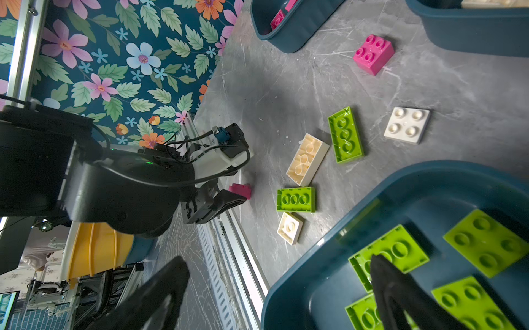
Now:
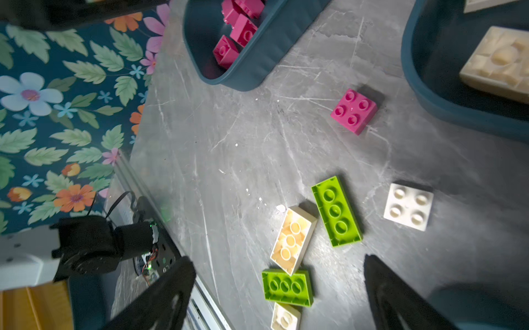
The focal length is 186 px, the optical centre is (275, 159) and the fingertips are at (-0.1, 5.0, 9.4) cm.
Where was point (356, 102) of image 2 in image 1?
[374, 43]
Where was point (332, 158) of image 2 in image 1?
[350, 97]
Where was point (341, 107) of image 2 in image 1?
[361, 48]
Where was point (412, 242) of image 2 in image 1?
[406, 158]
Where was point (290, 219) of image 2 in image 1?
[307, 142]
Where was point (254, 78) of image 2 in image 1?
[298, 40]
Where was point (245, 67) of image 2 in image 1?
[291, 26]
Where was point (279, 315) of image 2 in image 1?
[285, 225]
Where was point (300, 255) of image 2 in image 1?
[309, 174]
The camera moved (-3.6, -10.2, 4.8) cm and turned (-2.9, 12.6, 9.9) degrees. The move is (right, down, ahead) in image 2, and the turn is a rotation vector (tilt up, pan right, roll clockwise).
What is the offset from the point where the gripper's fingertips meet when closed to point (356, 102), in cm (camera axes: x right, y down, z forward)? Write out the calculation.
Match in image 1: (374, 43)
Lens distortion: small
Without the rotation = (374, 43) rotated by (2.9, -12.6, -9.9) degrees = (308, 28)
Parallax in y = 28 - 102 = -74 px
Pixels from centre = 28 - 159 = -131 px
Depth = (focal length * move down - pixels from centre * move ahead) / parallax = (186 * (-10.2) - (-131) * 4.8) / (-74) = (-1897.2 - (-628.8)) / (-74) = -1268.4 / (-74) = 17.1 cm
Right of the camera ~ 7.5 cm
Down from the camera ~ -4.9 cm
From the fingertips = (right, down, depth) - fingertips = (7.5, -4.9, 17.1) - (-0.1, 5.0, 9.4) = (7.6, -9.9, 7.7) cm
Between the fingers? no
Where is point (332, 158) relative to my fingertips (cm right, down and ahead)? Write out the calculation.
Match in image 1: (350, 97)
Lens distortion: small
Without the rotation = (350, 97) rotated by (2.9, -12.6, -9.9) degrees = (295, 82)
Parallax in y = 82 - 158 = -76 px
Pixels from centre = 82 - 159 = -77 px
Depth = (focal length * move down - pixels from centre * move ahead) / parallax = (186 * (-10.2) - (-77) * 4.8) / (-76) = (-1897.2 - (-369.6)) / (-76) = -1527.6 / (-76) = 20.1 cm
Right of the camera = (x - centre x) * depth / focal length = (332 - 275) * 20.1 / 186 = 6.2 cm
Down from the camera = (y - centre y) * depth / focal length = (158 - 159) * 20.1 / 186 = -0.1 cm
From the fingertips = (right, down, depth) - fingertips = (6.2, -0.1, 20.1) - (-0.1, 5.0, 9.4) = (6.3, -5.1, 10.7) cm
Between the fingers? no
